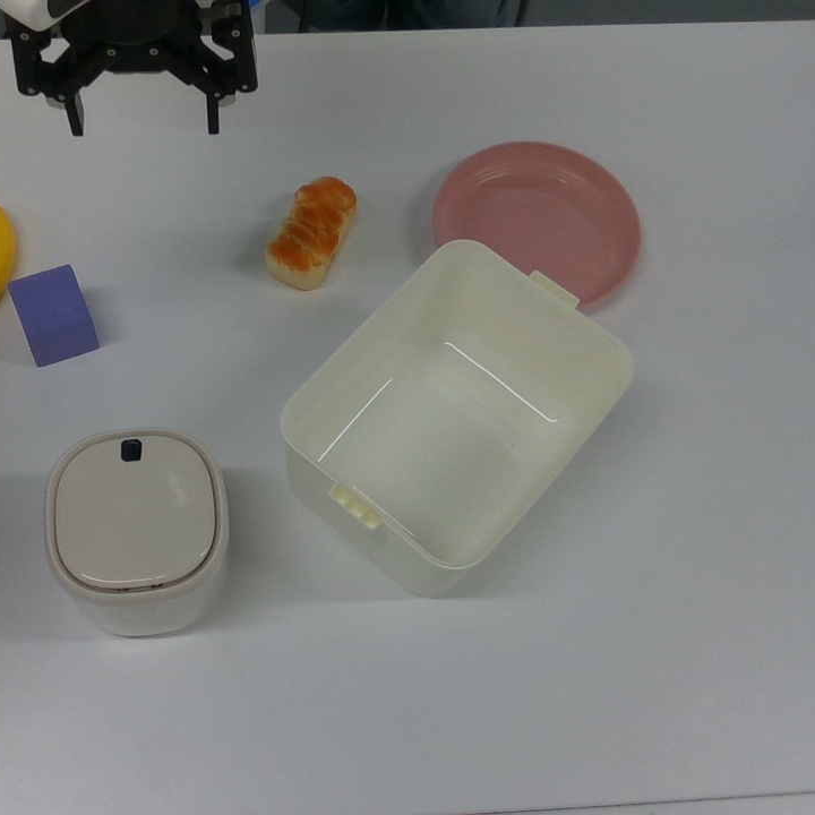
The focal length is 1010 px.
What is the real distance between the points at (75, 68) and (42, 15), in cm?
13.2
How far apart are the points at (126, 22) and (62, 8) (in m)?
0.06
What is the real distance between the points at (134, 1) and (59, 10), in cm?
5.7
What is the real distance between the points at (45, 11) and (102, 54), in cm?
10.9
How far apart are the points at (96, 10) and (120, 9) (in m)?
0.01
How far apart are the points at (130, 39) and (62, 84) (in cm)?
8.7
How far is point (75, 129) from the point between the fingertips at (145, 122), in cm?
4.8
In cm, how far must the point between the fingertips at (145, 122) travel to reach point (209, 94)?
6.5
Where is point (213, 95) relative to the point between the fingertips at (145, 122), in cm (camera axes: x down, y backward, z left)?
-0.6, 4.2, -4.9
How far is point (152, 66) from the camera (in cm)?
62.7
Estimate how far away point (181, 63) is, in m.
0.62
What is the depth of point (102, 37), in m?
0.57
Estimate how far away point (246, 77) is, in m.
0.64
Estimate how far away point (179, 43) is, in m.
0.61
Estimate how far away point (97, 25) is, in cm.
56.1
